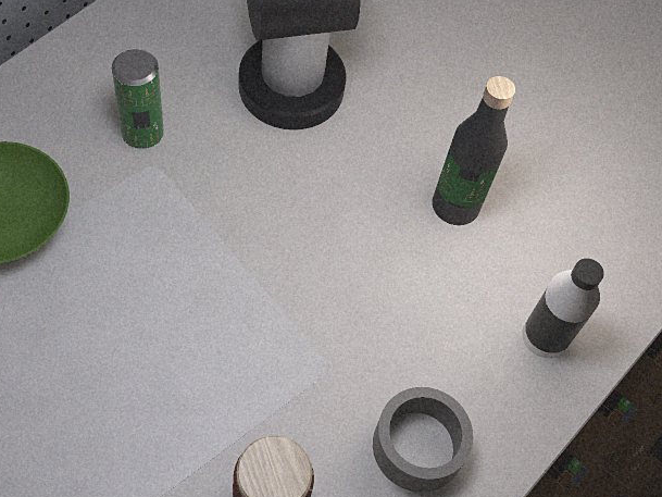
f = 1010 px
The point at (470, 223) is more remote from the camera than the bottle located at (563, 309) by one hundred seventy-six millimetres.
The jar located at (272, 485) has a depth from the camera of nine hundred fifty-seven millimetres.
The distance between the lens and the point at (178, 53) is one thousand three hundred twenty-three millimetres.
